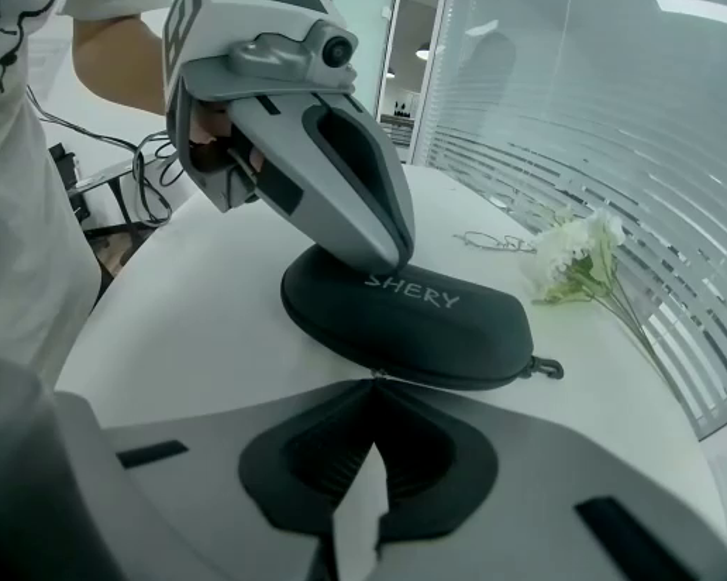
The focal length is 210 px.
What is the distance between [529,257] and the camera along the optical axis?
255 mm

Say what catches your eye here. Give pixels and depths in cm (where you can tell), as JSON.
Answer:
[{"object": "white table", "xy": [200, 327], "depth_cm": 13.9}, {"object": "black zipped glasses case", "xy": [410, 320]}]

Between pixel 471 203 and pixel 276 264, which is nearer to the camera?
pixel 276 264

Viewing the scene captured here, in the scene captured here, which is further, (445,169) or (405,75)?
(405,75)

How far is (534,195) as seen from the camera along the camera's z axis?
31.7 cm

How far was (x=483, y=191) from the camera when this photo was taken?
44.9cm

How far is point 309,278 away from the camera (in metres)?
0.098

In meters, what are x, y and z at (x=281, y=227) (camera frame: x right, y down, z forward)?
(-0.101, -0.075, 0.245)

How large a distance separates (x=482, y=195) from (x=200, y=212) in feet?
1.886

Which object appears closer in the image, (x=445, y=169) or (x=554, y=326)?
(x=554, y=326)

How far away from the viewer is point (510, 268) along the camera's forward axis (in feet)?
0.753

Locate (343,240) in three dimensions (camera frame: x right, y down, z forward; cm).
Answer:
(-0.9, -2.1, 9.0)

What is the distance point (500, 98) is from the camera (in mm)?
318

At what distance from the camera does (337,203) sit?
82mm

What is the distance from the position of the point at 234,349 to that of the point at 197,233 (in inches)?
7.14

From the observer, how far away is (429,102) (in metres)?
0.574

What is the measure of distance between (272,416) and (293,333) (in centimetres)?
8.2

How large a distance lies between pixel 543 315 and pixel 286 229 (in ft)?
0.984
